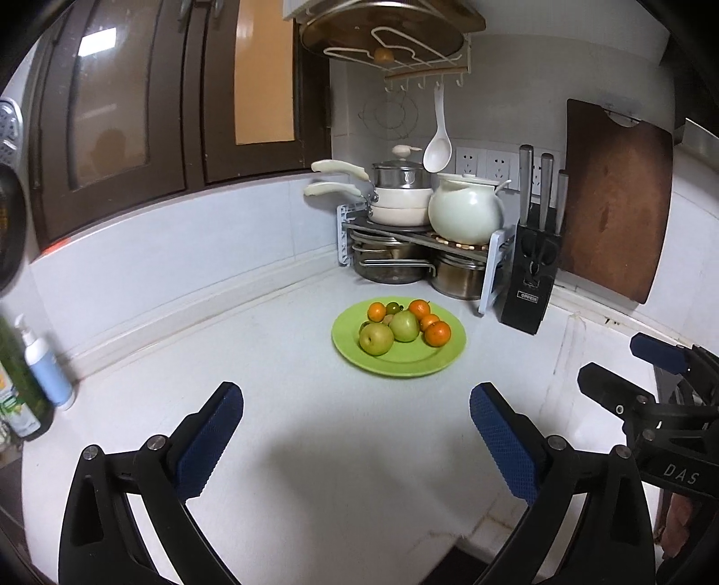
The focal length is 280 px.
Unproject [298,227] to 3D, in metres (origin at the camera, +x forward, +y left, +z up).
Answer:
(0.626, 0.137, 0.183)

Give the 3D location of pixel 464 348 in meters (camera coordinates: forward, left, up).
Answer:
(0.427, -0.179, -0.072)

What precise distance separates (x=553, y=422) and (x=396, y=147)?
0.614m

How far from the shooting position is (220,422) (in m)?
0.086

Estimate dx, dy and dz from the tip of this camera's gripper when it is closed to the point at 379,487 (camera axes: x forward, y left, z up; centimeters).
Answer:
(10.4, -2.3, -14.8)

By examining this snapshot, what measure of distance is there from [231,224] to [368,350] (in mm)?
371

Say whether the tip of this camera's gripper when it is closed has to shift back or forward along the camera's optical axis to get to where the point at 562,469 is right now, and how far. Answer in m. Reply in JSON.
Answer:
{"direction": "back", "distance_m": 0.080}

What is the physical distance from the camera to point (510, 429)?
7.4cm

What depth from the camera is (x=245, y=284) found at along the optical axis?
55.9cm

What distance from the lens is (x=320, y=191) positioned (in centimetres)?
57.8

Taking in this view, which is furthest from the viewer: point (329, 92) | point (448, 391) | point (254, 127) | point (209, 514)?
point (329, 92)

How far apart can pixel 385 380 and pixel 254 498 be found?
0.232 metres

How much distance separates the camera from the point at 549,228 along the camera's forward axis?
0.353 metres

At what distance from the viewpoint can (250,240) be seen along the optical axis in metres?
0.550

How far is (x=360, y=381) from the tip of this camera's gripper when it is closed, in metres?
0.252

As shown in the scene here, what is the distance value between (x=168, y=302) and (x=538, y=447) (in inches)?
22.92

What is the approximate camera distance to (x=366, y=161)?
2.160 feet

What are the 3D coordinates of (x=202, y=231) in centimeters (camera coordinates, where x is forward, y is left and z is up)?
(46.4, 29.9, 14.4)

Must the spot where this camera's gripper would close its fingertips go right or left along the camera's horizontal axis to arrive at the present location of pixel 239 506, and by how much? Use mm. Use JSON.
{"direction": "left", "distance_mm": 118}

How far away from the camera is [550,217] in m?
0.340

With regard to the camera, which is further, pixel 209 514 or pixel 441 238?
pixel 441 238

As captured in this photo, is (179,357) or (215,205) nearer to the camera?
(179,357)

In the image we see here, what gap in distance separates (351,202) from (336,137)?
19.2cm

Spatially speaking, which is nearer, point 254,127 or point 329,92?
point 254,127

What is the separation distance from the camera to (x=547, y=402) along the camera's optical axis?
1.004 feet

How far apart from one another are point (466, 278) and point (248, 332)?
444 millimetres

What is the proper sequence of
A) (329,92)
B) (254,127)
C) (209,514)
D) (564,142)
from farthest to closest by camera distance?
1. (329,92)
2. (254,127)
3. (564,142)
4. (209,514)
